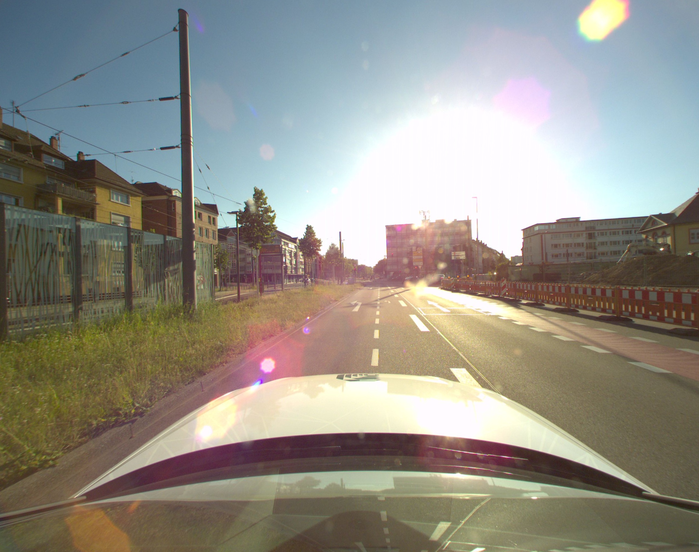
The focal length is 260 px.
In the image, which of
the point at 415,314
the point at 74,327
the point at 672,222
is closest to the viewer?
the point at 74,327

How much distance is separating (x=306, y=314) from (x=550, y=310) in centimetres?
1019

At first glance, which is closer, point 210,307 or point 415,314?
point 210,307

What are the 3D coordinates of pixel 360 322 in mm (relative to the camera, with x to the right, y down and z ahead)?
(191, 1560, 8654)

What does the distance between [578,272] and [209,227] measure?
6351 centimetres

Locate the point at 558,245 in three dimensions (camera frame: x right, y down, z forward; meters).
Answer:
(60.67, -8.49, 77.88)

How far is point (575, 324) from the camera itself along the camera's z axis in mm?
7807

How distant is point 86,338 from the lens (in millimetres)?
4957

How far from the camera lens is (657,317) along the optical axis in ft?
24.9

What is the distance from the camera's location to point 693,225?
44159 millimetres

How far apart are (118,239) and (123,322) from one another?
11.3 ft

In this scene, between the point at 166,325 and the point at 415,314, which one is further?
the point at 415,314

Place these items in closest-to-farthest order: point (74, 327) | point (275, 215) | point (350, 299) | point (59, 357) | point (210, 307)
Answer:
point (59, 357) < point (74, 327) < point (210, 307) < point (275, 215) < point (350, 299)

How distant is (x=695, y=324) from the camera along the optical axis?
6.64m

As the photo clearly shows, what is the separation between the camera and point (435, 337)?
658 cm

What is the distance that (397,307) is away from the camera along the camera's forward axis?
40.8ft

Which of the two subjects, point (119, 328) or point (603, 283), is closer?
point (119, 328)

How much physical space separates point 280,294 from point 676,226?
67848mm

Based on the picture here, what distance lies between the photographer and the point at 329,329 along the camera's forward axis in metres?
7.56

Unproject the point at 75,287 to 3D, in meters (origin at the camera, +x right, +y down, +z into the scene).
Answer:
(-6.27, 0.29, 5.89)

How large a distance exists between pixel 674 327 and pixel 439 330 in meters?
5.95

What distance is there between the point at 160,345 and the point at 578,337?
30.3 feet

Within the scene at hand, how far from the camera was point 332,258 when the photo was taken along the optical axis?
31.4 metres
